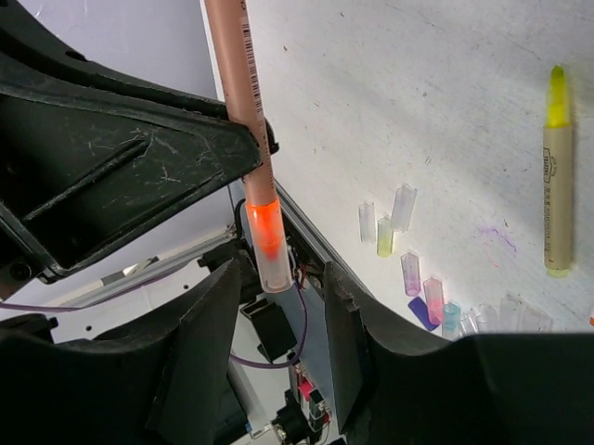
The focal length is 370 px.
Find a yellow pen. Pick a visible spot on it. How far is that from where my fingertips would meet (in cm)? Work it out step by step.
Where the fingertips would meet: at (281, 268), depth ~ 14.9 cm
Yellow pen: at (558, 147), depth ~ 16.4 cm
Forward = object depth - fingertip depth = 16.4 - 14.9 = 1.5 cm
Right of the fingertips ~ 12.5 cm
Down from the fingertips ~ -5.3 cm
Distance = sqrt(forward**2 + right**2 + down**2) = sqrt(1.5**2 + 12.5**2 + (-5.3)**2) = 13.7 cm
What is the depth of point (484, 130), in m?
0.204
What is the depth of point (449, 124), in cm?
22.3
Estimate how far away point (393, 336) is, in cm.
7.6
